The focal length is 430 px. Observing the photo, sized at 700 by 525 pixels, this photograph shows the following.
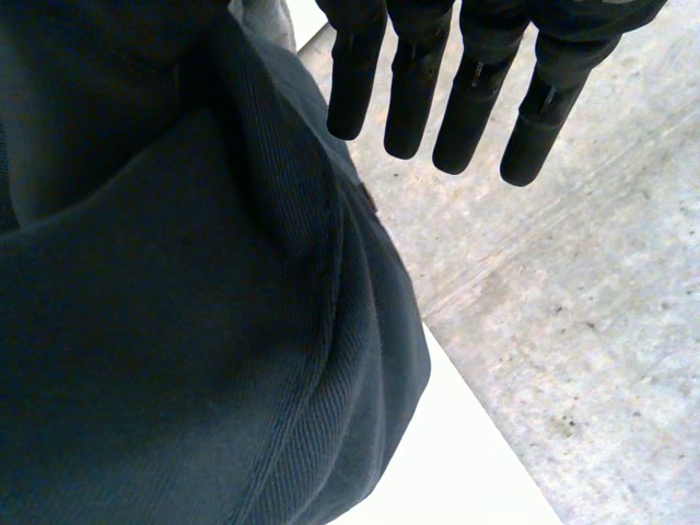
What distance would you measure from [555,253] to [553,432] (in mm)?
220

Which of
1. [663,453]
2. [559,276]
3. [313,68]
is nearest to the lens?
[663,453]

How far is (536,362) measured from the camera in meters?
0.535

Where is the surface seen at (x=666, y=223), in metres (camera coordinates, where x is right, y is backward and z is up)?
(0.379, -0.505, 0.042)

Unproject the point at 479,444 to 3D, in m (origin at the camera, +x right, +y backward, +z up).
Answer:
(0.130, -0.417, -0.181)

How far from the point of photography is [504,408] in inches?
21.22

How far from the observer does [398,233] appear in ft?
2.180

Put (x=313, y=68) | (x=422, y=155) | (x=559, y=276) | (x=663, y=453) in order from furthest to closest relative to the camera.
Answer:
(x=313, y=68) > (x=422, y=155) > (x=559, y=276) > (x=663, y=453)

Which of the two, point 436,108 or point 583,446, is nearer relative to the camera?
point 583,446

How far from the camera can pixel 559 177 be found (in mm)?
573

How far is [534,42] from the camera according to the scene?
0.632m

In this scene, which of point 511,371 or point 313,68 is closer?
point 511,371

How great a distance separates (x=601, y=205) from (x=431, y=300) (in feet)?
0.818

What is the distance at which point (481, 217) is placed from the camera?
0.610 meters

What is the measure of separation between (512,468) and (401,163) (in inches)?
17.81

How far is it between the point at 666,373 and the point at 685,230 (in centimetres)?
16.6

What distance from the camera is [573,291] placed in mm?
534

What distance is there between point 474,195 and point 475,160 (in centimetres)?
5.5

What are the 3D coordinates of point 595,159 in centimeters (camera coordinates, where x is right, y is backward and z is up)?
(32.5, -55.7, 13.0)

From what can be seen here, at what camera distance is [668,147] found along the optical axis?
0.522m

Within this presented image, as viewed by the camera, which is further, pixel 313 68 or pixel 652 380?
pixel 313 68

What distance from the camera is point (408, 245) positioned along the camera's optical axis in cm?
65.2

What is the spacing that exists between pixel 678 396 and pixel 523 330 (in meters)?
0.170
